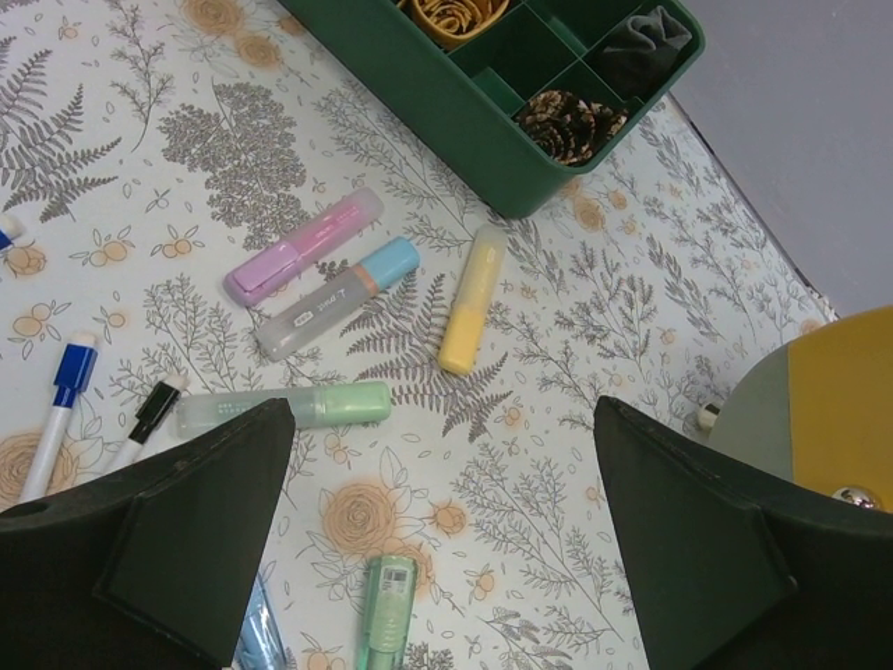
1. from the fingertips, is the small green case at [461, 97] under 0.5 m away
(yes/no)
Yes.
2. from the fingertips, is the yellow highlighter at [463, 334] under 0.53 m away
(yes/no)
Yes.
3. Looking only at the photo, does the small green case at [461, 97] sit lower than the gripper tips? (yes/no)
No.
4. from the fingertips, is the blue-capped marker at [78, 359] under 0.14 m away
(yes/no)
No.
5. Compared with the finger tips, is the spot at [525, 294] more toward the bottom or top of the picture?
Top.
